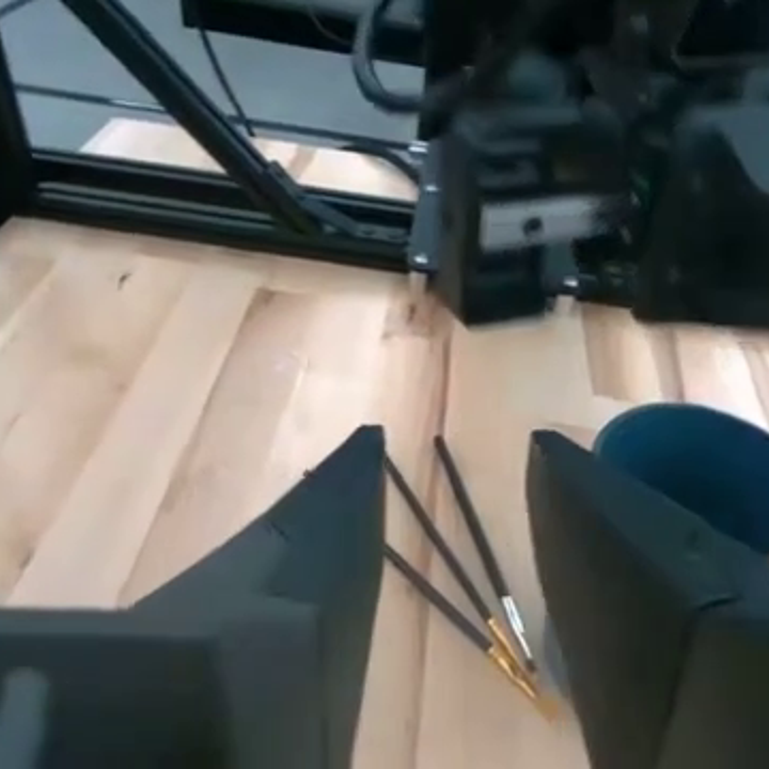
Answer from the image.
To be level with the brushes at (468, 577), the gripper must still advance 184 mm.
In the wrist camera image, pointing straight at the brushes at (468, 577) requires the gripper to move down.
